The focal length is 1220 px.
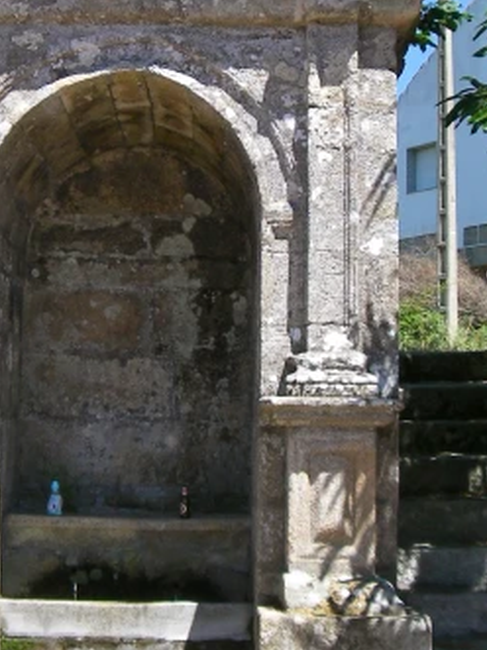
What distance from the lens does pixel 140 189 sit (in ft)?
23.2

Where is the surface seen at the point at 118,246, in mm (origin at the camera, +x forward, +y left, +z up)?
(7079, 727, 458)

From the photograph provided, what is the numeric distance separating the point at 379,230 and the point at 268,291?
0.58 metres

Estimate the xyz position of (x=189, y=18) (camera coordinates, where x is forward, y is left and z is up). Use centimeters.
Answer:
(571, 26, 145)

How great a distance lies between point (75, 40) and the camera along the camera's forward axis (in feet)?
18.8

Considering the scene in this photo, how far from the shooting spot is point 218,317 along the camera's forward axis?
7.08m

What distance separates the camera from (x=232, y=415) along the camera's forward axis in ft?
23.1

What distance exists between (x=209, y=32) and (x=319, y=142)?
2.51 feet

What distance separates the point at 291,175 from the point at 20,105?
4.34 ft

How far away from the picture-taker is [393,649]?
5191 mm

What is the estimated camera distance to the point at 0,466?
20.8 ft

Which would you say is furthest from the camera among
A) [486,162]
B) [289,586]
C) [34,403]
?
[486,162]

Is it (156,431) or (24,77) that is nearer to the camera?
(24,77)

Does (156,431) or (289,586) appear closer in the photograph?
(289,586)

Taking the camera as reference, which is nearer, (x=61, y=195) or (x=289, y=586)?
(x=289, y=586)

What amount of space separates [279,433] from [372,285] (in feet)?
2.60

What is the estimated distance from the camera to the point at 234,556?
6464 mm

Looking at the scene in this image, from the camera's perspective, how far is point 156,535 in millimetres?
6429

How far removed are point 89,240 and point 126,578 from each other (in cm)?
194

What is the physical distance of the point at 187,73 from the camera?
5729 millimetres

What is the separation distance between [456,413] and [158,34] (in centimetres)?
384

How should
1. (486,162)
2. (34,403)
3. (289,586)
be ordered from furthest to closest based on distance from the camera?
(486,162) > (34,403) > (289,586)

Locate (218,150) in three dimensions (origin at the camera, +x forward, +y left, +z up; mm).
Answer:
(6370, 129, 918)
